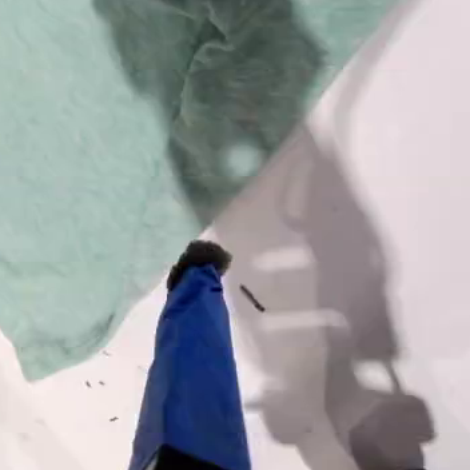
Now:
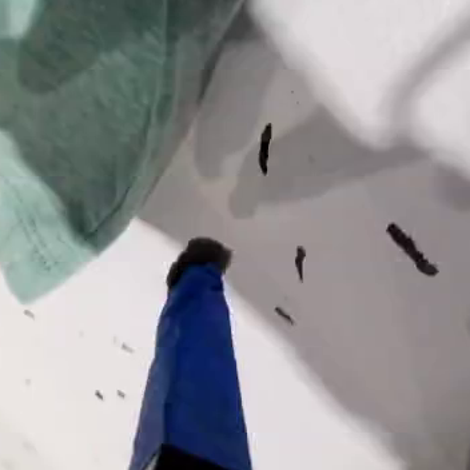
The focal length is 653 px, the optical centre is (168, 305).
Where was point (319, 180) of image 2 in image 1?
[224, 242]
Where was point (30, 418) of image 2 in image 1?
[35, 396]
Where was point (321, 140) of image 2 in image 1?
[224, 221]
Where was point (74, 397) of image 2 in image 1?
[68, 378]
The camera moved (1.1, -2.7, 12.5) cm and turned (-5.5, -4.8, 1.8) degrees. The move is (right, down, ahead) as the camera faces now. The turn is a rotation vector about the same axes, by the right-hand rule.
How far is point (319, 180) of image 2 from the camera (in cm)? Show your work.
Match in image 1: (224, 242)
Lens distortion: small
Without the rotation = (224, 242) rotated by (5.5, 4.8, -1.8) degrees = (278, 174)
Shift in x = 278 − 319 = -41 px
Pixels from centre = 278 − 168 = 110 px
Depth = (focal length × move right − pixels from centre × move ahead) / shift = (653 × 1.1 − 110 × 12.5) / (-41) = (718.3 − 1375) / (-41) = -656.7 / (-41) = 16.0 cm
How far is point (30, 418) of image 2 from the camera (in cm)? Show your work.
Match in image 1: (35, 396)
Lens distortion: small
Without the rotation = (35, 396) rotated by (5.5, 4.8, -1.8) degrees = (94, 335)
Shift in y = 335 − 418 = -83 px
Pixels from centre = 335 − 305 = 30 px
Depth = (focal length × move down − pixels from centre × move ahead) / shift = (653 × (-2.7) − 30 × 12.5) / (-83) = (-1763.1 − 375) / (-83) = -2138.1 / (-83) = 25.8 cm
